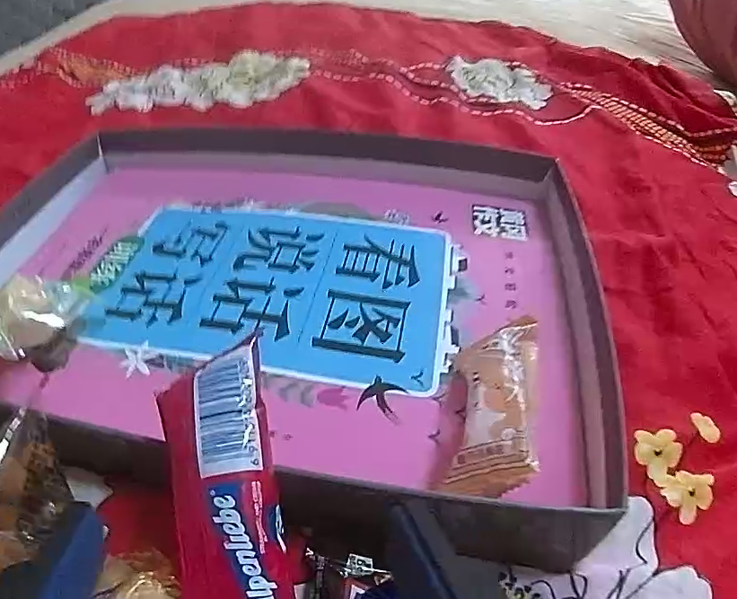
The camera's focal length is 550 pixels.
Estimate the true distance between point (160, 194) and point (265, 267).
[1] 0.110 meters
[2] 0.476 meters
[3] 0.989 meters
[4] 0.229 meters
[1]
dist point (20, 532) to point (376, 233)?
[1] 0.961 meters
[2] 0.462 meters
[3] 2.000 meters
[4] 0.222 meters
[4]
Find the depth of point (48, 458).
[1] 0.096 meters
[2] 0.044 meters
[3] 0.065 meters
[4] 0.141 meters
[4]
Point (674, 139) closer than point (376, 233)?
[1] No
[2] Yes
[1]
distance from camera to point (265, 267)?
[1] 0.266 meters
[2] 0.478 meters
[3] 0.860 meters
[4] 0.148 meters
[1]
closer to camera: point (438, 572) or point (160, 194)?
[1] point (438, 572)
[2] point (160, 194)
[1]
